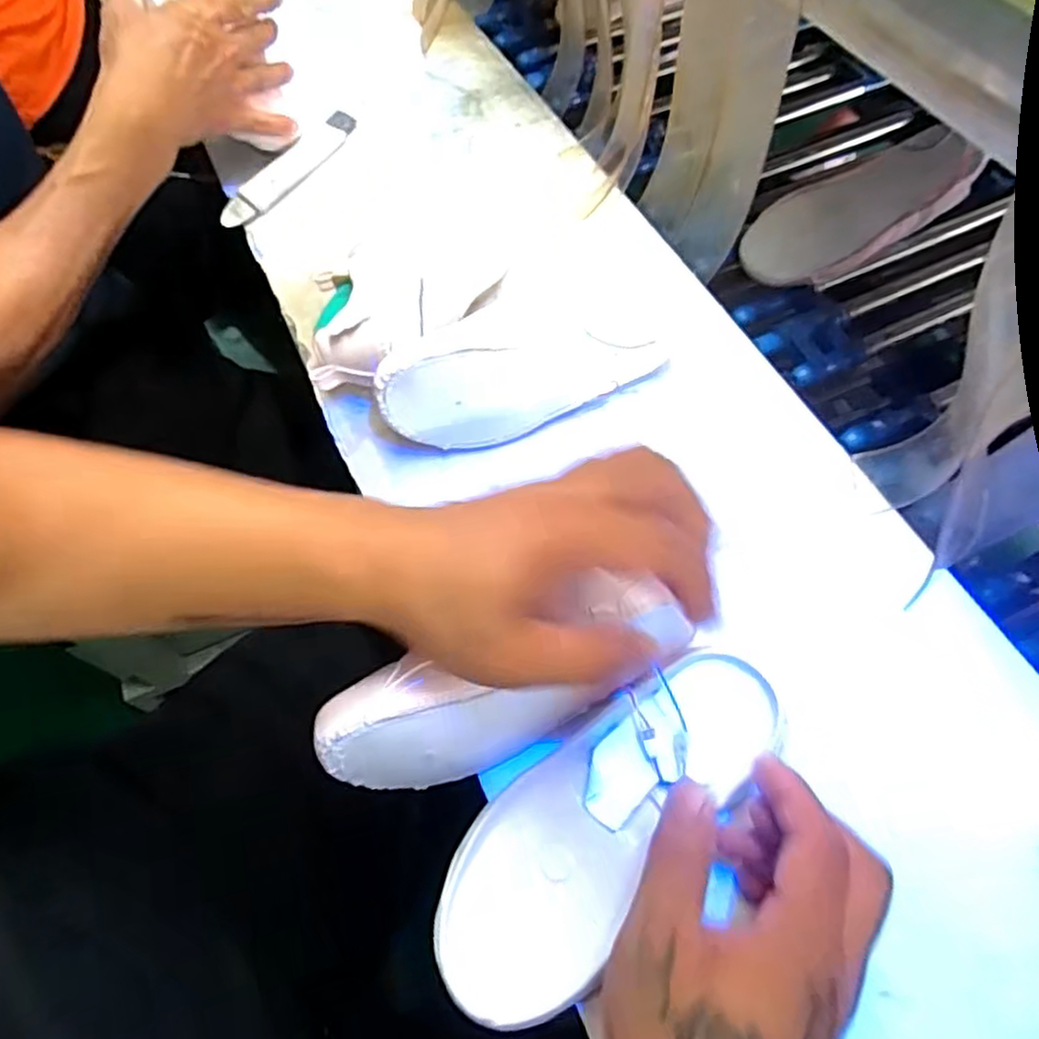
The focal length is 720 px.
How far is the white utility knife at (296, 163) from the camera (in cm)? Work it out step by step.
Edges: (223, 225), (352, 117)
Real span across the view: about 14.7 cm
Apparent span = sqrt((352 - 223)^2 + (225 - 117)^2) = 168 px
Depth = focal length * real span / apparent span = 720 * 14.7 / 168 = 63.0 cm
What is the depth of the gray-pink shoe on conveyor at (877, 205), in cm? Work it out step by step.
Edges: (744, 269), (986, 156)
Real span across the view: about 21.9 cm
Apparent span = sqrt((986 - 744)^2 + (269 - 156)^2) = 267 px
Depth = focal length * real span / apparent span = 720 * 21.9 / 267 = 59.1 cm
